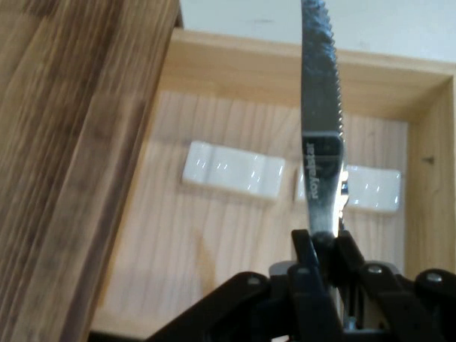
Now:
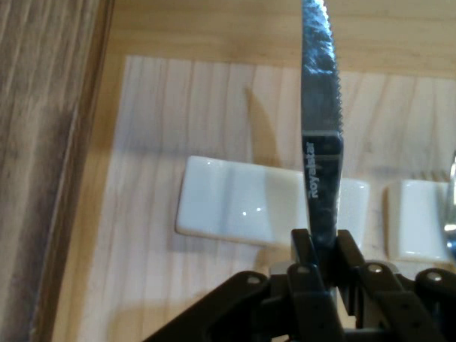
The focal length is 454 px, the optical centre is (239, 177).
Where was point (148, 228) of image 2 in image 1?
[166, 181]
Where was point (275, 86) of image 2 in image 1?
[242, 111]
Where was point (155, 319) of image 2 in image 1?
[166, 227]
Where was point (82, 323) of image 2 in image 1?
[125, 227]
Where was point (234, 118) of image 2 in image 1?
[218, 126]
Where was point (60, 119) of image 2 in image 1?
[138, 105]
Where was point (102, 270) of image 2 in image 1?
[139, 201]
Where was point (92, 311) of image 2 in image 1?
[132, 221]
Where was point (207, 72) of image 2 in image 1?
[205, 101]
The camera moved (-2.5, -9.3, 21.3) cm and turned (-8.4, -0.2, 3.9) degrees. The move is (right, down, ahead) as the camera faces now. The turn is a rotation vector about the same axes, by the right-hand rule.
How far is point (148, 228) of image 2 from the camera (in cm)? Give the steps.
In image 1: (166, 181)
Lens distortion: small
Without the rotation = (166, 181) rotated by (8.4, 0.2, -3.9) degrees = (165, 119)
Parallax in y = 119 − 228 = -109 px
Pixels from centre = 119 − 177 = -58 px
Depth = (focal length × move down − pixels from centre × move ahead) / parallax = (454 × (-9.3) − (-58) × 21.3) / (-109) = (-4222.2 − (-1235.4)) / (-109) = -2986.8 / (-109) = 27.4 cm
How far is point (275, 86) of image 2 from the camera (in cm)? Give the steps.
In image 1: (242, 111)
Lens distortion: small
Without the rotation = (242, 111) rotated by (8.4, 0.2, -3.9) degrees = (237, 41)
Parallax in y = 41 − 86 = -45 px
Pixels from centre = 41 − 177 = -136 px
Depth = (focal length × move down − pixels from centre × move ahead) / parallax = (454 × (-9.3) − (-136) × 21.3) / (-45) = (-4222.2 − (-2896.8)) / (-45) = -1325.4 / (-45) = 29.5 cm
